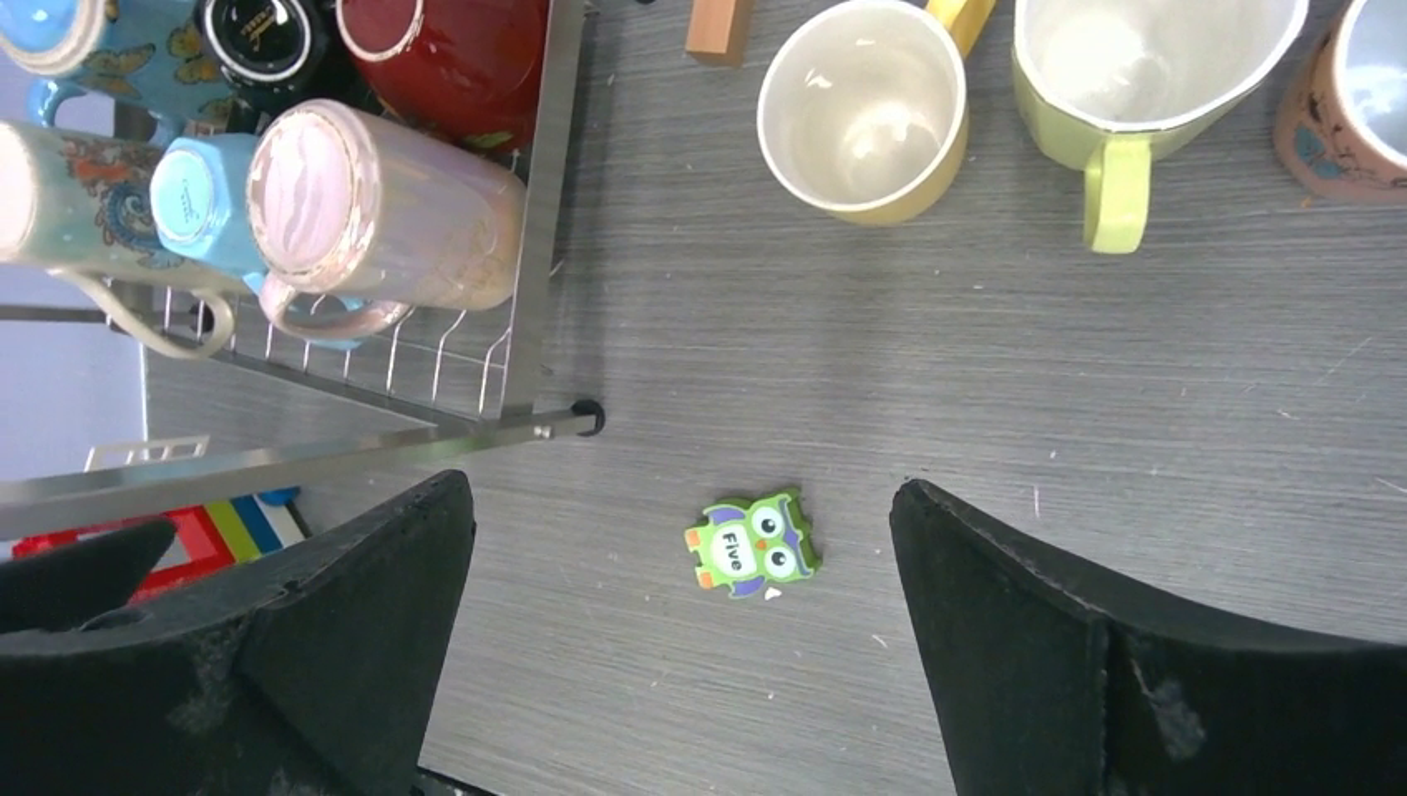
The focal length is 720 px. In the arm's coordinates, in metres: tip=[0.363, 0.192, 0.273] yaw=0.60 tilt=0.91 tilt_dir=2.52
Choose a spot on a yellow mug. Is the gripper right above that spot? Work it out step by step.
Yellow mug: pixel (861, 100)
Going straight down, the gripper lands at: (881, 424)
Offset right in the image ≈ -0.005 m
Offset up in the image ≈ 0.165 m
Image right, in the arm's axes = (cos(yaw), sin(yaw)) = (cos(0.60), sin(0.60)) = (0.825, 0.565)
Image up, in the arm's axes = (-sin(yaw), cos(yaw)) = (-0.565, 0.825)
Move = offset right · image right + offset up · image up = -0.005 · (0.825, 0.565) + 0.165 · (-0.565, 0.825) = (-0.097, 0.133) m
New position = tip + move = (0.363, 0.192) + (-0.097, 0.133) = (0.266, 0.325) m
Distance to move = √((-0.097)² + 0.133²) = 0.165 m
Lined up (within 0.02 m)? 0.165 ≥ 0.02, so no
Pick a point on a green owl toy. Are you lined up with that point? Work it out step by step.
Green owl toy: pixel (754, 551)
Going straight down, the gripper lands at: (881, 424)
Offset right in the image ≈ -0.066 m
Offset up in the image ≈ -0.072 m
Image right, in the arm's axes = (cos(yaw), sin(yaw)) = (cos(0.60), sin(0.60)) = (0.825, 0.565)
Image up, in the arm's axes = (-sin(yaw), cos(yaw)) = (-0.565, 0.825)
Move = offset right · image right + offset up · image up = -0.066 · (0.825, 0.565) + (-0.072) · (-0.565, 0.825) = (-0.014, -0.097) m
New position = tip + move = (0.363, 0.192) + (-0.014, -0.097) = (0.349, 0.095) m
Distance to move = √((-0.014)² + (-0.097)²) = 0.098 m
Lined up (within 0.02 m)? 0.098 ≥ 0.02, so no
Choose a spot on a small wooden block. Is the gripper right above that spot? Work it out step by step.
Small wooden block: pixel (710, 40)
Going straight down, the gripper lands at: (881, 424)
Offset right in the image ≈ -0.084 m
Offset up in the image ≈ 0.205 m
Image right, in the arm's axes = (cos(yaw), sin(yaw)) = (cos(0.60), sin(0.60)) = (0.825, 0.565)
Image up, in the arm's axes = (-sin(yaw), cos(yaw)) = (-0.565, 0.825)
Move = offset right · image right + offset up · image up = -0.084 · (0.825, 0.565) + 0.205 · (-0.565, 0.825) = (-0.185, 0.122) m
New position = tip + move = (0.363, 0.192) + (-0.185, 0.122) = (0.178, 0.314) m
Distance to move = √((-0.185)² + 0.122²) = 0.222 m
Lined up (within 0.02 m)? 0.222 ≥ 0.02, so no
